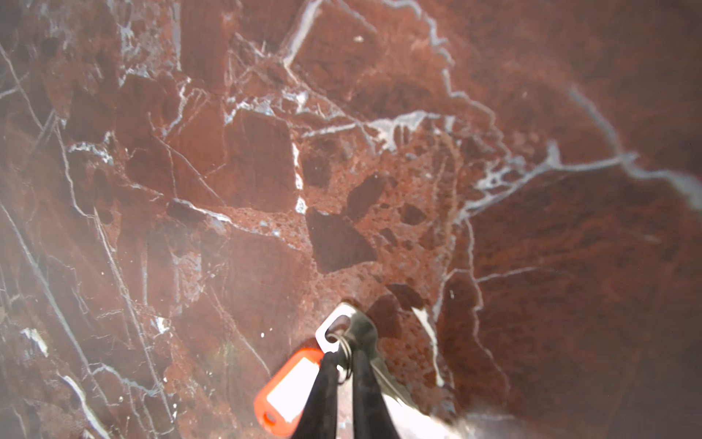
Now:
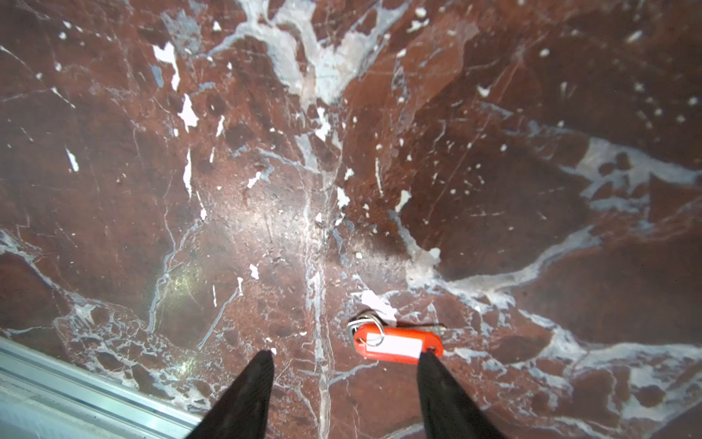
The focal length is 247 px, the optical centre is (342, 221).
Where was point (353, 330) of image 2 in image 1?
out of view
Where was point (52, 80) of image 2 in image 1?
out of view
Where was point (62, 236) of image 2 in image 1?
out of view
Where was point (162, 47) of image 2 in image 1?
out of view
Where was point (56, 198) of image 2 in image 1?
out of view
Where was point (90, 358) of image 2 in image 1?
out of view
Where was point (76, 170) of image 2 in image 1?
out of view
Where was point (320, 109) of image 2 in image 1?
out of view
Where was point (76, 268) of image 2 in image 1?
out of view
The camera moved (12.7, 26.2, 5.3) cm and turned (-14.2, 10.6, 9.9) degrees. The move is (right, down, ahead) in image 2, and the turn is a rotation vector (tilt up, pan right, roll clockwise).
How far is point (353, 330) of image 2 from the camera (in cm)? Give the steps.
Same point in image 1: out of view, so can't triangulate
Estimated depth ~ 14.3 cm
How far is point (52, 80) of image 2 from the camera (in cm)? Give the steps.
Same point in image 1: out of view, so can't triangulate
Estimated depth ~ 12.5 cm
